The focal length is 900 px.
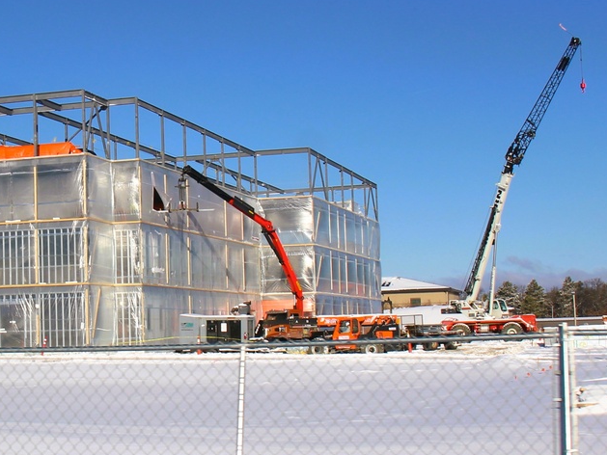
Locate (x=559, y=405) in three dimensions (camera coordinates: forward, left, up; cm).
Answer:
(615, -171, -119)

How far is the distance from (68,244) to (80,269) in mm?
1430

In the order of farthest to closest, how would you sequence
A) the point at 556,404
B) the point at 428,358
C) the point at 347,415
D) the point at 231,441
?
the point at 428,358 > the point at 347,415 > the point at 231,441 > the point at 556,404

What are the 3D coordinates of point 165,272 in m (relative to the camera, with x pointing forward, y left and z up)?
(47.24, 7.30, -2.38)

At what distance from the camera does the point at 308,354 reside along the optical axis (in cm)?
4433

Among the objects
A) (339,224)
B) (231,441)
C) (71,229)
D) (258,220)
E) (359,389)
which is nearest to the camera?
(231,441)

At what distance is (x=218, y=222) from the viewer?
54616mm

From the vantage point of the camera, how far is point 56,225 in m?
43.9

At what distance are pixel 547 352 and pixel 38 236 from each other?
24638mm

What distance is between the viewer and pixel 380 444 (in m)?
12.1

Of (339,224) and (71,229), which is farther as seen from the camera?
(339,224)

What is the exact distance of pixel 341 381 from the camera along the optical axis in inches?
869

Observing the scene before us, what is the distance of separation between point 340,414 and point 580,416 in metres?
3.91

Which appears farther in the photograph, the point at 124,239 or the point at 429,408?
the point at 124,239

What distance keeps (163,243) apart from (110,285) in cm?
416

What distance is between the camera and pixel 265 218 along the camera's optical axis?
200 feet

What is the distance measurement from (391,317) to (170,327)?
39.4 ft

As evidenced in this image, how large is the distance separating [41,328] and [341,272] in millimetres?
26936

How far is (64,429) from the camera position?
43.8 ft

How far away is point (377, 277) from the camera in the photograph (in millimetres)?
74633

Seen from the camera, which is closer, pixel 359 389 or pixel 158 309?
pixel 359 389

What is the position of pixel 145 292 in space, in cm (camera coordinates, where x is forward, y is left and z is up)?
(4512, 800, -330)

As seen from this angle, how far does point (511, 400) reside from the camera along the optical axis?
1680 cm
